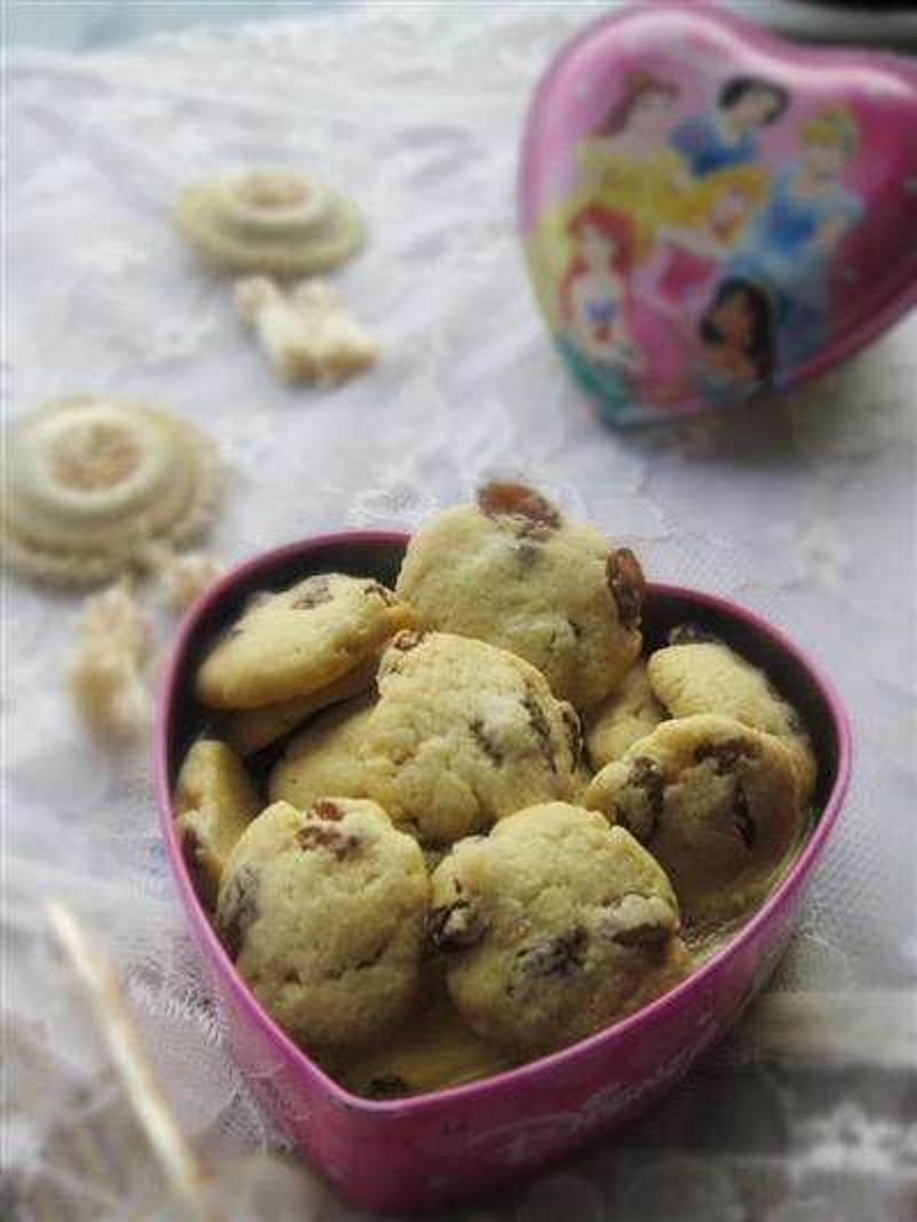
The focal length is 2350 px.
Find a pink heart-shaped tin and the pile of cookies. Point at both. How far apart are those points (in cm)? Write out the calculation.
Pink heart-shaped tin: pixel (535, 1090), depth ≈ 40.7 cm
Pile of cookies: pixel (477, 799), depth ≈ 42.9 cm
Gap across the image ≈ 5.0 cm
Depth gap = 42.9 − 40.7 = 2.2 cm
Distance = √(gap across the image² + depth gap²) = √(5.0² + 2.2²) = 5.5 cm
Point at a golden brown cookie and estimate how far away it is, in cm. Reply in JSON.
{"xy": [553, 927], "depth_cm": 41.3}
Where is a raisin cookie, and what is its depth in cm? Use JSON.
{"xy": [326, 920], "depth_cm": 41.3}
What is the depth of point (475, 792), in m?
0.429
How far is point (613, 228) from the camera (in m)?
0.638
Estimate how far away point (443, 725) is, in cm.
43.3
